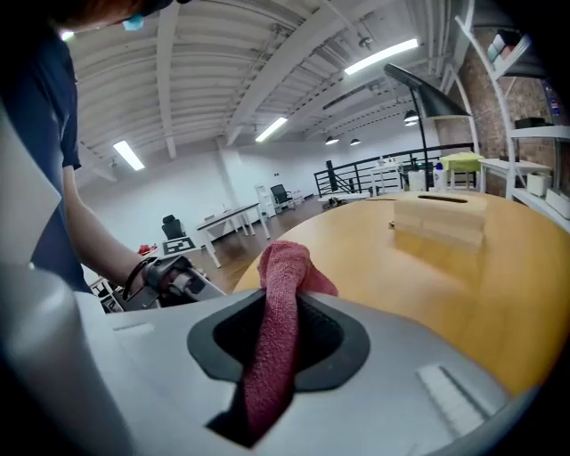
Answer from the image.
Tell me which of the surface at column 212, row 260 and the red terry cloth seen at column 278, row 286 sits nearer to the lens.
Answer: The red terry cloth seen at column 278, row 286.
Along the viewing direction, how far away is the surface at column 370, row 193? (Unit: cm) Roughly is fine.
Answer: Around 286 cm.
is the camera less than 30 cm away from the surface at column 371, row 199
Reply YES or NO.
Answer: NO.
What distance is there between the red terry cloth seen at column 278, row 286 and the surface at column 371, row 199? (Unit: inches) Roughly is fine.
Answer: Around 28 in.
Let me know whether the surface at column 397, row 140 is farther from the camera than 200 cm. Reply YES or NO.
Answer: YES.
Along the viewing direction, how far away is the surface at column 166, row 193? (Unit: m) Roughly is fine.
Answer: Around 2.91 m.
